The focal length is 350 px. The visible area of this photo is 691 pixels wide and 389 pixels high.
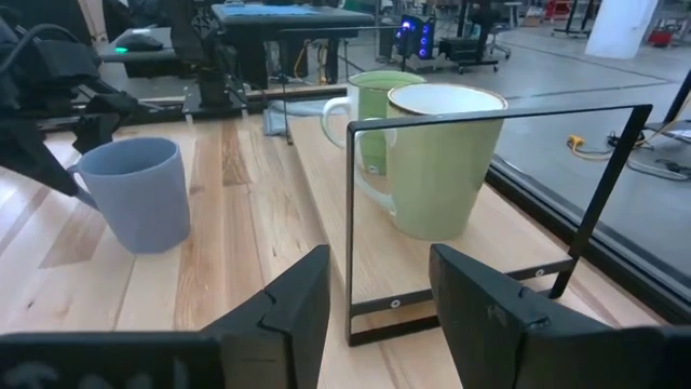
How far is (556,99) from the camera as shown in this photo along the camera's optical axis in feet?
11.927

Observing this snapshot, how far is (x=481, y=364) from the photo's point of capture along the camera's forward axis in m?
0.073

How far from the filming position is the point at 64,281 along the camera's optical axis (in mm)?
328

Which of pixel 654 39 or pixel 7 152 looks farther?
pixel 654 39

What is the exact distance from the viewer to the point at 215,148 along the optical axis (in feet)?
1.923

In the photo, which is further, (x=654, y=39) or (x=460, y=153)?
(x=654, y=39)

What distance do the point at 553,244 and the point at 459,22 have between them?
4.981 metres

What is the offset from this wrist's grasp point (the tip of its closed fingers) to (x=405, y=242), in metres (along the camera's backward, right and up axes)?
(-0.202, 0.042, -0.023)

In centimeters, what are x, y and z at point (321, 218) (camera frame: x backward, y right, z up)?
(-34.4, -2.5, -2.2)

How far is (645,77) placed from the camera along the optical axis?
436.7cm

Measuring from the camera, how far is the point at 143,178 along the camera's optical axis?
313 millimetres

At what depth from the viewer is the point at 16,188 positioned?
47.0cm

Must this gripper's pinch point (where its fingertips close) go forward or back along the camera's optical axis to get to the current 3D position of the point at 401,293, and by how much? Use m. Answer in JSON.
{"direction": "forward", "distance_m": 0.154}

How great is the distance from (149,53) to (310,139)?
2.361ft

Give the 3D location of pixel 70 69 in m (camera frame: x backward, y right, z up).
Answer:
(-0.328, -0.262, 0.120)

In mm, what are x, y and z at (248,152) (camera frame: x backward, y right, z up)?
(-571, -159, 71)

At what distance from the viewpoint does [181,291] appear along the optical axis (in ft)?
1.054

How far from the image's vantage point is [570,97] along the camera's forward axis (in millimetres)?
3670

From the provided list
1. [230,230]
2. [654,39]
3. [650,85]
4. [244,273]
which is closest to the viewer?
[244,273]

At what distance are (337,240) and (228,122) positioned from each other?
47.6cm

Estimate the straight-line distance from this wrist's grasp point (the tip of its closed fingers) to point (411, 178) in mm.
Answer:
185

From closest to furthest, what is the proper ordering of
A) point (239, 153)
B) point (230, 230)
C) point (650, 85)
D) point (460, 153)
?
point (460, 153) < point (230, 230) < point (239, 153) < point (650, 85)

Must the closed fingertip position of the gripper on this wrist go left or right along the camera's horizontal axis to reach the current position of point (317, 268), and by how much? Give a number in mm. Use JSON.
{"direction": "left", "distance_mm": 18}

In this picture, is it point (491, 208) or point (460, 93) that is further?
point (491, 208)

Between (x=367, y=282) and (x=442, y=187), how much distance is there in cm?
9.6

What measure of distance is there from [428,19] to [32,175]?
189.99 inches

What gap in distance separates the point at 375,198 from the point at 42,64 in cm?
33.0
